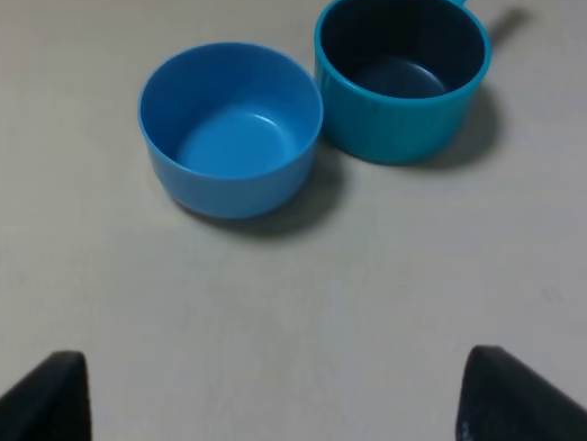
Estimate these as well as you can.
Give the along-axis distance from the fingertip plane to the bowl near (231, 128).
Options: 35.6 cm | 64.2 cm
35.6 cm
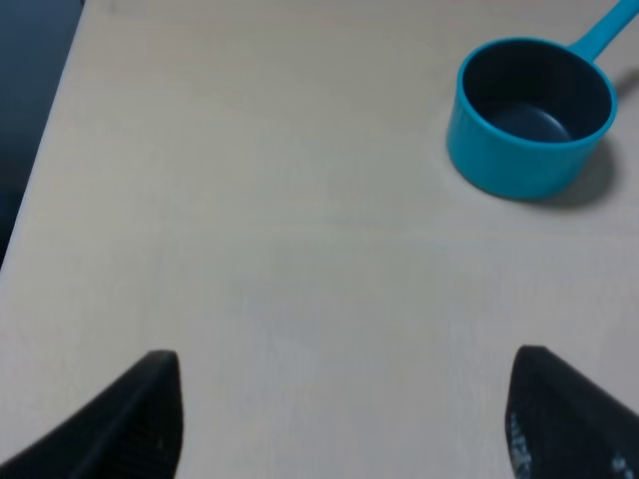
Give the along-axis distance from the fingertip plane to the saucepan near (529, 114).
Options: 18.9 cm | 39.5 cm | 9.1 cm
39.5 cm
